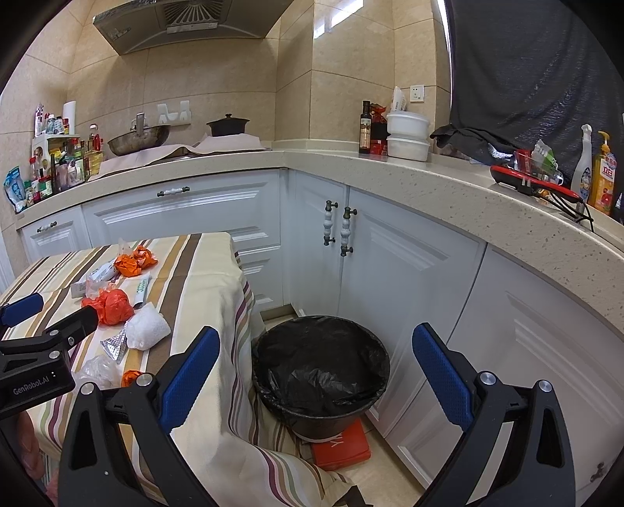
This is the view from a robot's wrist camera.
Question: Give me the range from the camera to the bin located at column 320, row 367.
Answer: Around 53.6cm.

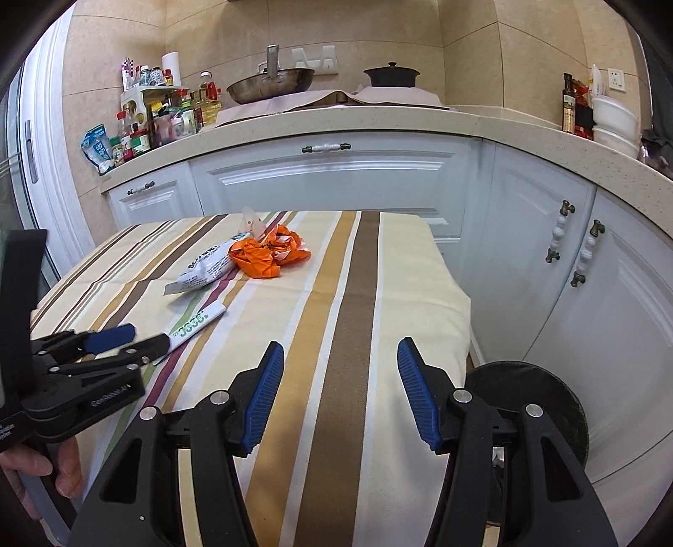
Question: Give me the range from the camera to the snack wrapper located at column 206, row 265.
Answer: Around 25.9cm.

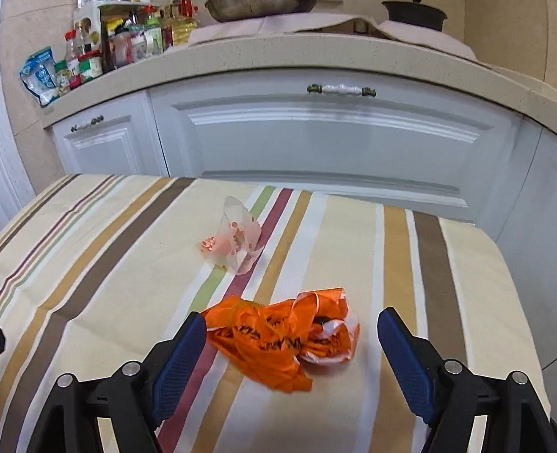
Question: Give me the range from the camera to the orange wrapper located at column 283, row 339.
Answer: Around 11.2cm.

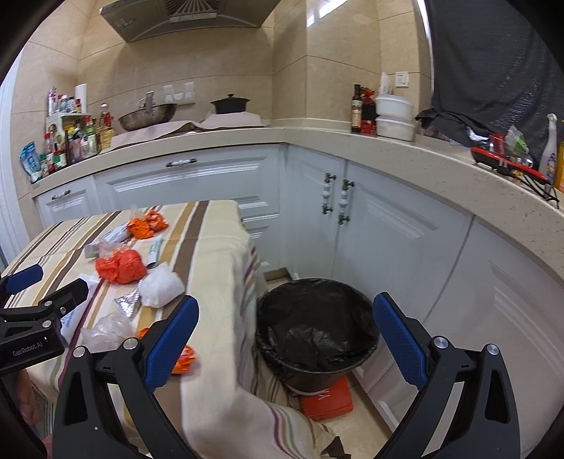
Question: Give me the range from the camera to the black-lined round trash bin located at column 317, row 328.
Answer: Around 52.7cm.

